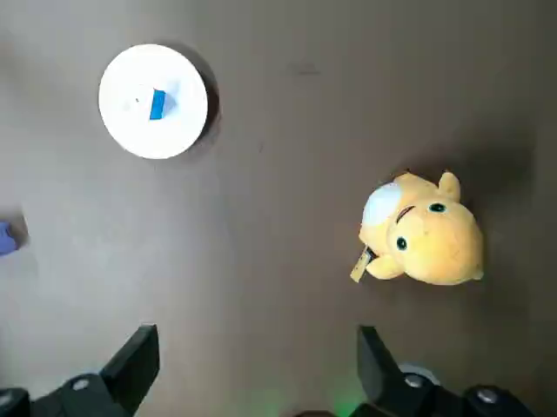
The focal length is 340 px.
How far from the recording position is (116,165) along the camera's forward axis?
1.979 feet

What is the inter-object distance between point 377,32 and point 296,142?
0.221 meters

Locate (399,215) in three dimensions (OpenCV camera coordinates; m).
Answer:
(0.154, 0.008, 0.432)

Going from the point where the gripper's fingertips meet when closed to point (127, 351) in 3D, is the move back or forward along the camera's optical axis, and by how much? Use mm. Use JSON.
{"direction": "back", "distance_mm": 39}

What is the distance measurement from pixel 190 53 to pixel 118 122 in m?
0.172

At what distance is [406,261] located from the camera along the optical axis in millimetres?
411

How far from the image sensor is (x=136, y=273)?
64.4cm

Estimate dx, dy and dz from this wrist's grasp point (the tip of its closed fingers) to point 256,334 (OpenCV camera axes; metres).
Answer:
(-0.037, 0.192, 0.508)

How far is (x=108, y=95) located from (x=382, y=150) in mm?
481

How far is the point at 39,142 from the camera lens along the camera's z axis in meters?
0.599

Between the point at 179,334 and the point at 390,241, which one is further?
the point at 179,334

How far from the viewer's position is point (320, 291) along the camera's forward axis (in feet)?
2.101

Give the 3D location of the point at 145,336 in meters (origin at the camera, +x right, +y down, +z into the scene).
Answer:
(-0.051, 0.048, 0.127)

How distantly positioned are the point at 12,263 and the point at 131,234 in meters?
0.248

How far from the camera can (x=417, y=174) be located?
58.9cm

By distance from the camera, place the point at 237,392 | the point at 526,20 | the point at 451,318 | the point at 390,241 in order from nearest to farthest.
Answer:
the point at 390,241 < the point at 526,20 < the point at 451,318 < the point at 237,392

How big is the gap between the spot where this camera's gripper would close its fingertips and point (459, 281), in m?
0.337

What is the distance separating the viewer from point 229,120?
58.1cm

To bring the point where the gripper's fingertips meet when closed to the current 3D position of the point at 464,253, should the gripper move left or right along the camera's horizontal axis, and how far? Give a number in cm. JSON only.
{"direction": "right", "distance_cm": 21.7}

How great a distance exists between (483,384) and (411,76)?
61.6cm

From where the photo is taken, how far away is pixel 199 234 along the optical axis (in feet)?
2.049

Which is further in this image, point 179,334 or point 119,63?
point 179,334

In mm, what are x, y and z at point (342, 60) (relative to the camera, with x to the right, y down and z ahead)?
(104, -249, 556)

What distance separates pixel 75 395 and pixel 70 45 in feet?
2.127

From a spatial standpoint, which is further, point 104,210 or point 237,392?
point 237,392

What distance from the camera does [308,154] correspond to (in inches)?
23.19

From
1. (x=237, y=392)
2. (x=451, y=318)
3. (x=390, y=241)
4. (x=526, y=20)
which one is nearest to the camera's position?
(x=390, y=241)
